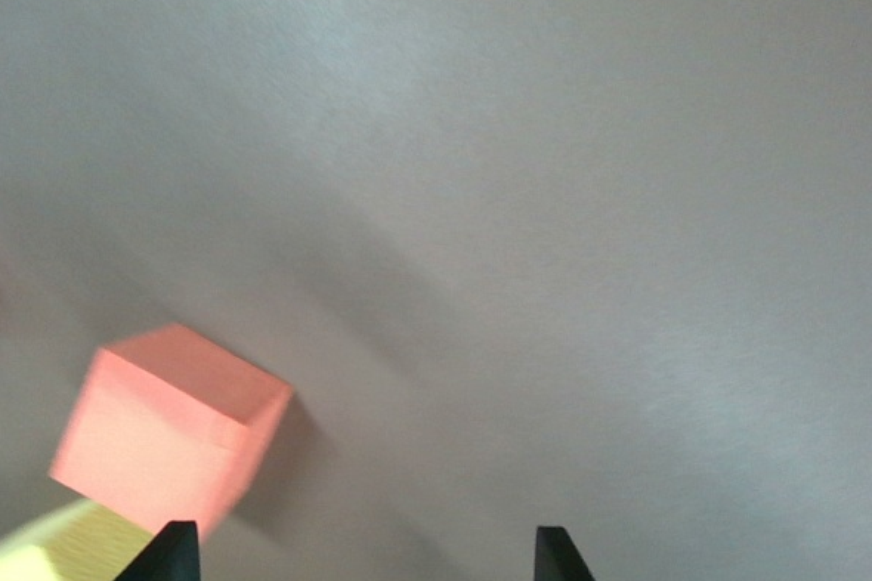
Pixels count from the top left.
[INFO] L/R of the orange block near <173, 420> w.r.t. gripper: Left.
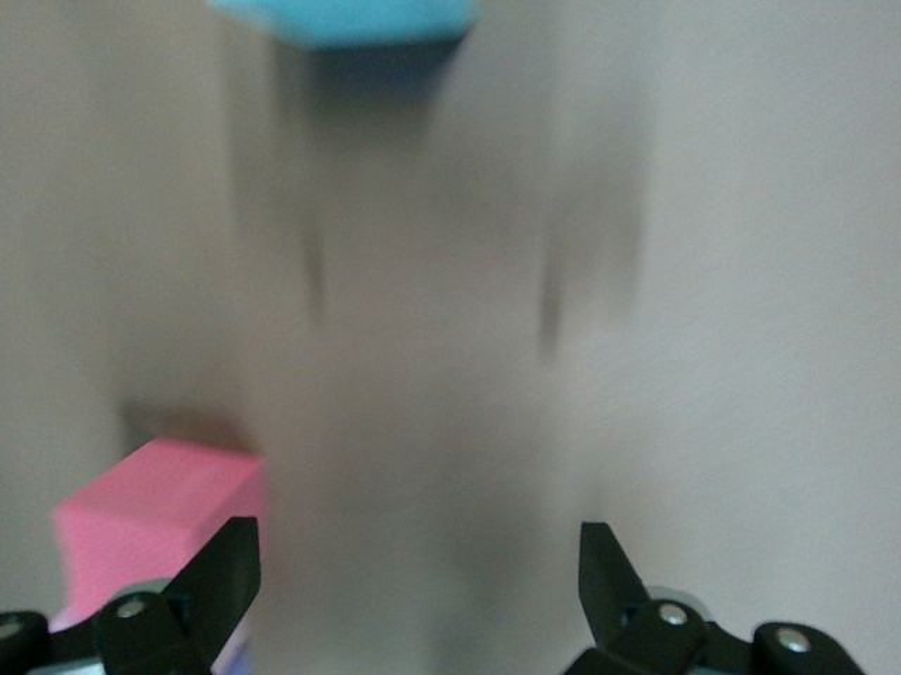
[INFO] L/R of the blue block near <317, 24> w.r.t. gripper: Left.
